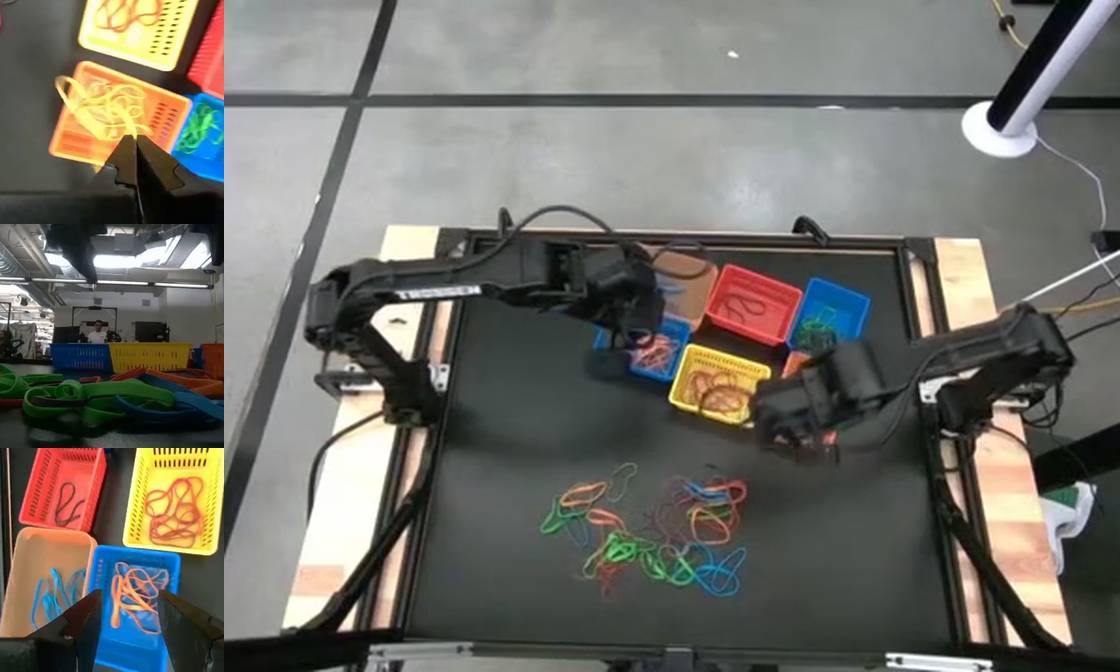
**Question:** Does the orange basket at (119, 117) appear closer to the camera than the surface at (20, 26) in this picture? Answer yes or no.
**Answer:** No

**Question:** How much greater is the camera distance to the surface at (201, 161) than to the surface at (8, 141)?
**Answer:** by 8.9cm

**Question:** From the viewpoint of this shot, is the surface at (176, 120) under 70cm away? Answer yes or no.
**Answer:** Yes

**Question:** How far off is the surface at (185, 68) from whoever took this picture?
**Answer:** Around 32.8cm.

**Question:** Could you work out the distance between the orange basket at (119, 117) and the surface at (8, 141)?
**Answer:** Best guess: 15.1cm.

